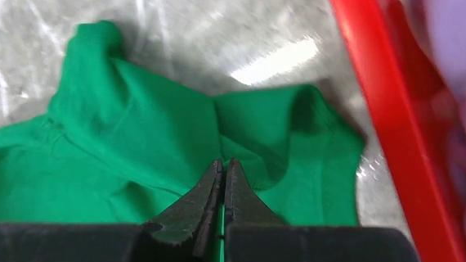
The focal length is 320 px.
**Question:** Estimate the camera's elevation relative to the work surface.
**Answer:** 0.19 metres

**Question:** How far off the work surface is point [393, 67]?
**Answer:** 0.08 metres

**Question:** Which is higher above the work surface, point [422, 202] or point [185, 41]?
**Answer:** point [422, 202]

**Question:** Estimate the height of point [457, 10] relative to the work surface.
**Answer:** 0.05 metres

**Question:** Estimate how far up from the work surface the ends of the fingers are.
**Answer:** 0.08 metres

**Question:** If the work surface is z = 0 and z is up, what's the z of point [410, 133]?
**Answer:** 0.08 metres

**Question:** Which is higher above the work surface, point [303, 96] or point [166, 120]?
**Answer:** point [166, 120]

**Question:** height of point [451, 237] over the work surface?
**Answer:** 0.08 metres

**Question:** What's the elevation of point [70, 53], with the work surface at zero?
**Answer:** 0.02 metres

